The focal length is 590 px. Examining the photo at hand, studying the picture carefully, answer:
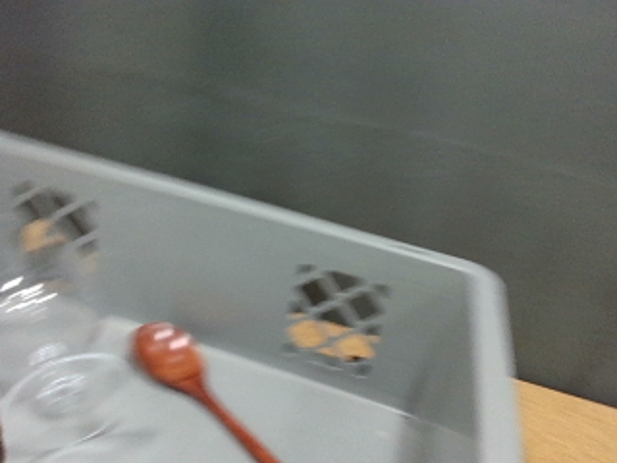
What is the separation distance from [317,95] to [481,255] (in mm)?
205

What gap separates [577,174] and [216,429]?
349mm

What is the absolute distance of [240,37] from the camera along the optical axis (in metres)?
0.504

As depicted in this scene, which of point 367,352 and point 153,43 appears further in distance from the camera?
point 153,43

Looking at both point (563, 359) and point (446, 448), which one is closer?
point (446, 448)

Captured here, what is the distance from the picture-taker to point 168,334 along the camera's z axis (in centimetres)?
40.5

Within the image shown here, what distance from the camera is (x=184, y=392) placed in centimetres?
38.9

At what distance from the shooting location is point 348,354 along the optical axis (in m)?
0.415

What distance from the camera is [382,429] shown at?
0.397m

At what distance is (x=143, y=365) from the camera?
39.5 centimetres

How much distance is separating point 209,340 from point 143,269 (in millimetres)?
70

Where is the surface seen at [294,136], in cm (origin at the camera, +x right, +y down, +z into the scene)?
(-2.2, -8.4, 52.4)

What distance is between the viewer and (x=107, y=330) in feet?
1.417

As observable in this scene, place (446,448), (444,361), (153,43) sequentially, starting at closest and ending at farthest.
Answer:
1. (446,448)
2. (444,361)
3. (153,43)

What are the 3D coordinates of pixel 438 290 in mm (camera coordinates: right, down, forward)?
(78, 39, 381)

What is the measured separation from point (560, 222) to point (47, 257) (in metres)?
0.416

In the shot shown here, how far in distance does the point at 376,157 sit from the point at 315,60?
0.097m

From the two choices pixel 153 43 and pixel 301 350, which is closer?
pixel 301 350

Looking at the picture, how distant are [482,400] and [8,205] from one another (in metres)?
0.357

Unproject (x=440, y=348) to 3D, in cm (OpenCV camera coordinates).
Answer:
(8.0, 7.7, 38.7)

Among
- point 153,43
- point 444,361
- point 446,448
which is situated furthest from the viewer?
point 153,43

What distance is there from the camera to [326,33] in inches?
19.15

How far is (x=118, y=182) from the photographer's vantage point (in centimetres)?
40.6
